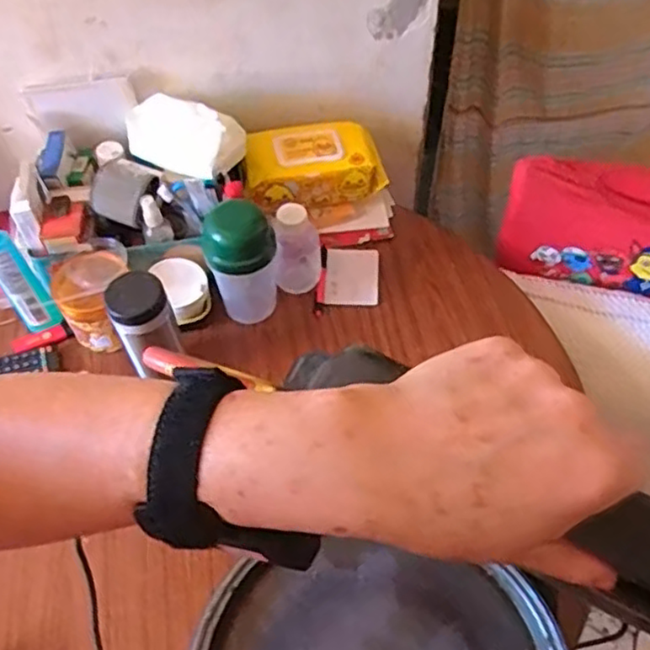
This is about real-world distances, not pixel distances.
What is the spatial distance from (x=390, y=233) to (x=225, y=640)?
579 millimetres

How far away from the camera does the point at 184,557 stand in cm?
69.6

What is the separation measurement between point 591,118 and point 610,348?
1.900 feet

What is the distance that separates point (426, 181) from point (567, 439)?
1.181 meters

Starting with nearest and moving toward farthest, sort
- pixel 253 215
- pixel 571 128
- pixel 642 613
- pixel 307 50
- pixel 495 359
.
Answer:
pixel 495 359, pixel 642 613, pixel 253 215, pixel 307 50, pixel 571 128

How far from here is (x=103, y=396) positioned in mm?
278

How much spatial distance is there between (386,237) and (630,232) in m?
0.346

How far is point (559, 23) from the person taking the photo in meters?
1.116

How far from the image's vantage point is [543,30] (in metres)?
1.121

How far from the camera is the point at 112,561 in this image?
0.718 meters

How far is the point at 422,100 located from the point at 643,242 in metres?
0.375

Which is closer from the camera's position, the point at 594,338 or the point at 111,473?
the point at 111,473

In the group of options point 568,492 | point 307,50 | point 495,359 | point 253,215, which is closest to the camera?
point 568,492

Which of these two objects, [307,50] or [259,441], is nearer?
[259,441]

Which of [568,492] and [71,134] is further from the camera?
[71,134]

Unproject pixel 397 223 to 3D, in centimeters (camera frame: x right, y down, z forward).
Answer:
(10.8, -15.1, 99.3)

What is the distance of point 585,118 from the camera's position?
1302 mm

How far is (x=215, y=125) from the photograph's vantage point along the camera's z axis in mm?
831

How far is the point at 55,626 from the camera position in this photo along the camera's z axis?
2.253 feet

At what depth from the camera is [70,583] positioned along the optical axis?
2.328 ft

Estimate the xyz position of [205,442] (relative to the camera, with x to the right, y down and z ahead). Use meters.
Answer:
(-0.046, 0.045, 0.254)

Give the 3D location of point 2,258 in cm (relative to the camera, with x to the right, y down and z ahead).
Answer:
(-37.8, -7.8, 78.2)

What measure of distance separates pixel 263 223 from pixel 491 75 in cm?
62.1
